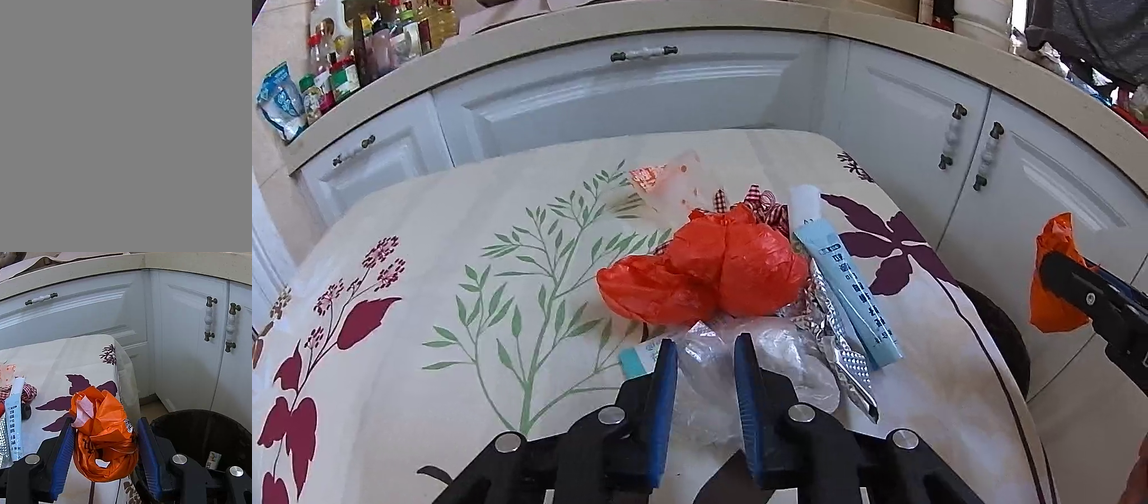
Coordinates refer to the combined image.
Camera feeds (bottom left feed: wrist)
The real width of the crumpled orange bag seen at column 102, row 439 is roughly 3 cm.
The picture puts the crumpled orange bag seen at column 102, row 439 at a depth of 11 cm.
